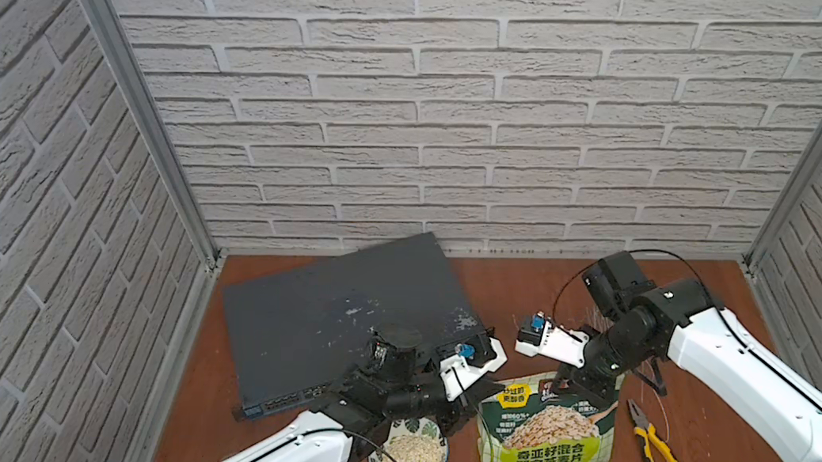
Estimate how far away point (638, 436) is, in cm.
95.6
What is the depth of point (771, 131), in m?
1.04
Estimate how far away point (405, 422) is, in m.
0.93
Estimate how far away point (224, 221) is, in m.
1.21
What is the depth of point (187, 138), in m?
1.05
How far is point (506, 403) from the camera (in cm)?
82.2
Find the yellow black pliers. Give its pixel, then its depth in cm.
(647, 434), 95.4 cm
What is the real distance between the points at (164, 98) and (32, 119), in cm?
28.5
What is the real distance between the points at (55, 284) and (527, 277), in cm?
81.7
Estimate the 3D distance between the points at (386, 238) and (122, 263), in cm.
49.7
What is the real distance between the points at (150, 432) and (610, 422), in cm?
79.6
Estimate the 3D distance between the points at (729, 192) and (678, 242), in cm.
15.0
